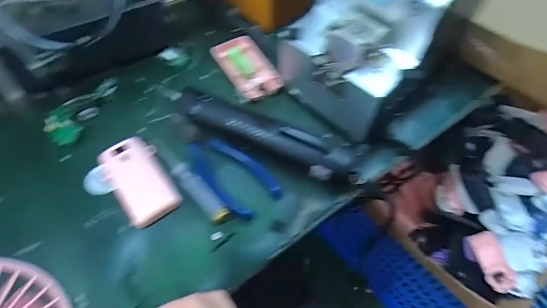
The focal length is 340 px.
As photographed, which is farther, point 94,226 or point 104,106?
point 104,106

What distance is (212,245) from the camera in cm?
31.2

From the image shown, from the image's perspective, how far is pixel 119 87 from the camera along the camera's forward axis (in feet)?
1.30

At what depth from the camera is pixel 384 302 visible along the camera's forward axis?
0.93 m

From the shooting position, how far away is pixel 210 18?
49.7 cm

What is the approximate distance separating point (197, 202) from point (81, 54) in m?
0.21

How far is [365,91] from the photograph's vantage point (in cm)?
30.4

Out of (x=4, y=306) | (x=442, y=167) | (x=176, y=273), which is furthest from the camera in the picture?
(x=442, y=167)

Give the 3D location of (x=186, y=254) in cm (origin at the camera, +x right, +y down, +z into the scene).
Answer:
(-7.9, 9.2, 30.6)

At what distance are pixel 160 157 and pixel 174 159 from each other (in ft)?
0.05

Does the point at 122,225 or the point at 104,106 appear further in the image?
the point at 104,106

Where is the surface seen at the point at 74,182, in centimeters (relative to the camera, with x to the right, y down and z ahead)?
(-20.2, 2.9, 34.3)

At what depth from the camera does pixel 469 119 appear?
71.6cm

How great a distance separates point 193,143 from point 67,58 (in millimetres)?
166

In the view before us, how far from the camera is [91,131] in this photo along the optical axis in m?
0.37

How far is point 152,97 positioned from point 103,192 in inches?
4.93

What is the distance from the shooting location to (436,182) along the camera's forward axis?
661 millimetres

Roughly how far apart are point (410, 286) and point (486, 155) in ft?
1.09

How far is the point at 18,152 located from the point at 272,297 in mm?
771

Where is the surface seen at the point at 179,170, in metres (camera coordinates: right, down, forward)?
(-0.096, 0.017, 0.344)

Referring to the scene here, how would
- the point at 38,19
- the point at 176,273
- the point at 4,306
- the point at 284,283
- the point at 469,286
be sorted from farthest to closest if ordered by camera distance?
the point at 284,283 > the point at 469,286 > the point at 38,19 > the point at 176,273 > the point at 4,306

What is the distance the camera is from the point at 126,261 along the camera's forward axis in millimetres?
309

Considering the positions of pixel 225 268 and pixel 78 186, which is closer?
pixel 225 268
